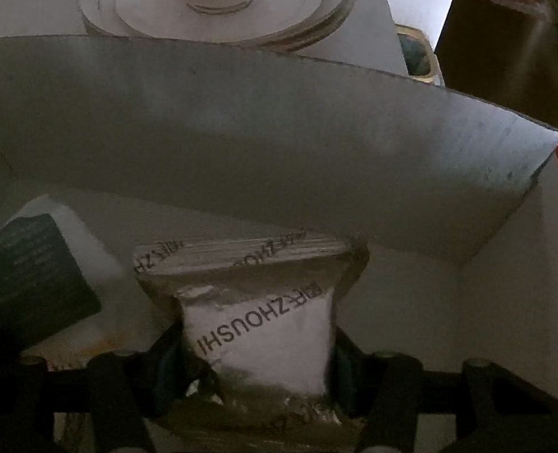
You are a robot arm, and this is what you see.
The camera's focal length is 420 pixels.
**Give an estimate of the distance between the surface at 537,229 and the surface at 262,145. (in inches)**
5 inches

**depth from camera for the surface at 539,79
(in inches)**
62 inches

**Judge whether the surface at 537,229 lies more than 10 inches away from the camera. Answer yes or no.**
no

